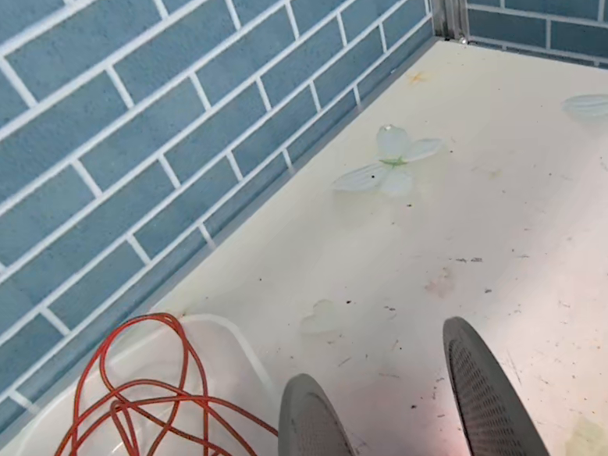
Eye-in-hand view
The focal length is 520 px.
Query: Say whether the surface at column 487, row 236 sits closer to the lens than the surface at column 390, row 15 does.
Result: yep
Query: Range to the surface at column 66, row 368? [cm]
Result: about 50.8 cm
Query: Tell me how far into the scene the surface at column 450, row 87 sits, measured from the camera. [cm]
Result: about 59.5 cm
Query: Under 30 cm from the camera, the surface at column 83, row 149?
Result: nope
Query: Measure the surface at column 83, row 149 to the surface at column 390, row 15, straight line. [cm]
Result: about 38.9 cm
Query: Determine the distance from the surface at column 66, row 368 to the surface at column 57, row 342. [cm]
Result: about 2.9 cm
